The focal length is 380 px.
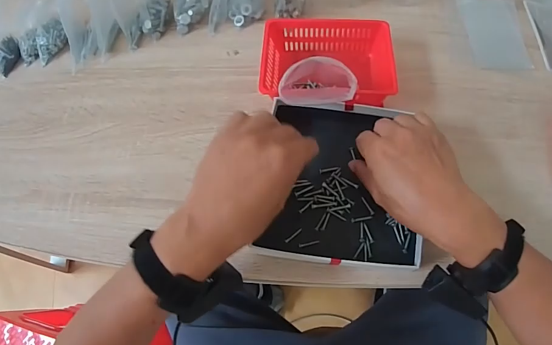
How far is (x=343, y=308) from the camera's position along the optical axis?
1.080 meters

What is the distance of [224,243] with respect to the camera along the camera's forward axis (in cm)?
28.8

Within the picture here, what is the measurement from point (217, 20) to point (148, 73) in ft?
0.406

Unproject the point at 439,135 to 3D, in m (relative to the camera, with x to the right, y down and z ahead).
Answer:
(0.158, -0.037, 0.338)

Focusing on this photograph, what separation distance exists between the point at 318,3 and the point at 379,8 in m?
0.093

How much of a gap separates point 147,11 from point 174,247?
0.393 m

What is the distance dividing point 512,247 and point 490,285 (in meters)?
0.041

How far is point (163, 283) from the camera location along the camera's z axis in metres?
0.271

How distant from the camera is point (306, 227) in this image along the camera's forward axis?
39.8cm

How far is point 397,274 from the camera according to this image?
37.3 centimetres

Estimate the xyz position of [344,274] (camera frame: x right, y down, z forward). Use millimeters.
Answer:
(70, 108, 381)

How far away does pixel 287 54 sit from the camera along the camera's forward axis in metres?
0.482

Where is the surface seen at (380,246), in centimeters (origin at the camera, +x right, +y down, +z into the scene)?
(11.0, 7.9, 38.4)

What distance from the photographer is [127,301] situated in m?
0.265

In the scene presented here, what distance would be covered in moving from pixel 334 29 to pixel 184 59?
8.36 inches

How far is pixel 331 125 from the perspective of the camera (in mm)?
444

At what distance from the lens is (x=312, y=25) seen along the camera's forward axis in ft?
1.469
